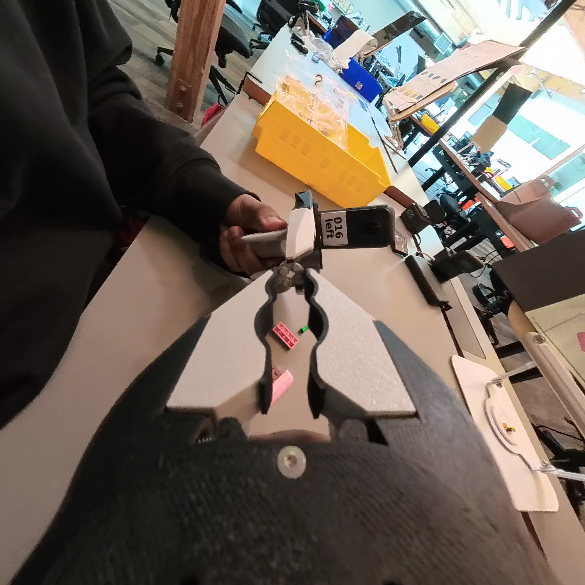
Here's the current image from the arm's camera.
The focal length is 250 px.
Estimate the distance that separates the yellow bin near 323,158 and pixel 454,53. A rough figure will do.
124 centimetres.

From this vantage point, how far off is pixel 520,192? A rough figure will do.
189 centimetres.

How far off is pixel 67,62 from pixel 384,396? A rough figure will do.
30 centimetres.

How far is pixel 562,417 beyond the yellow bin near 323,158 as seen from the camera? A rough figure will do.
182 centimetres.

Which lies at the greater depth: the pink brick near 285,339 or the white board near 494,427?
The white board.

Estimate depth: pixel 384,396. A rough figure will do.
7 centimetres.

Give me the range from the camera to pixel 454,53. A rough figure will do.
112 centimetres.

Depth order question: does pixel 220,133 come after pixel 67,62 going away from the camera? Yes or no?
Yes.

